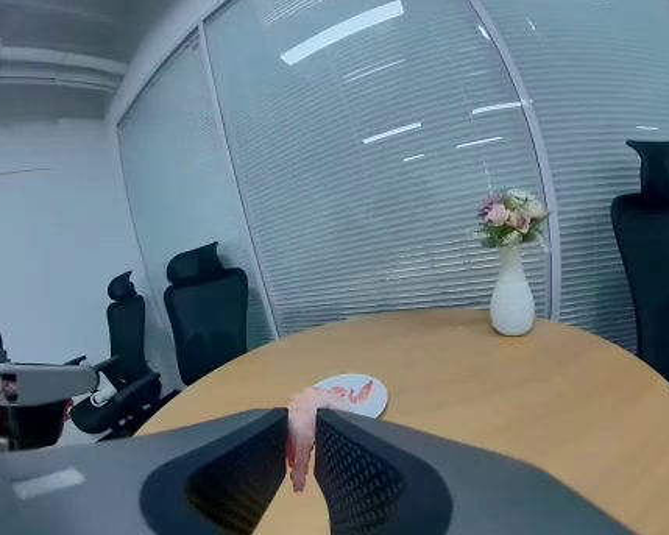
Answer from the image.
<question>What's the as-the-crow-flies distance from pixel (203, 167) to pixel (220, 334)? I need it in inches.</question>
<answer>31.7 inches</answer>
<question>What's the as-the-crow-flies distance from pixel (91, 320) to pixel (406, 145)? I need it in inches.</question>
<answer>80.9 inches</answer>
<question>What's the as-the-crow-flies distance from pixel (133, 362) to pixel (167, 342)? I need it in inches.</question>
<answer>16.4 inches</answer>
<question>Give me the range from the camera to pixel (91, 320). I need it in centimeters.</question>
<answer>108.9 centimeters</answer>
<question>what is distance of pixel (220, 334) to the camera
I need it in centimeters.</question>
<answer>93.8 centimeters</answer>
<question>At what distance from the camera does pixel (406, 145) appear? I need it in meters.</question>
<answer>0.696 meters</answer>
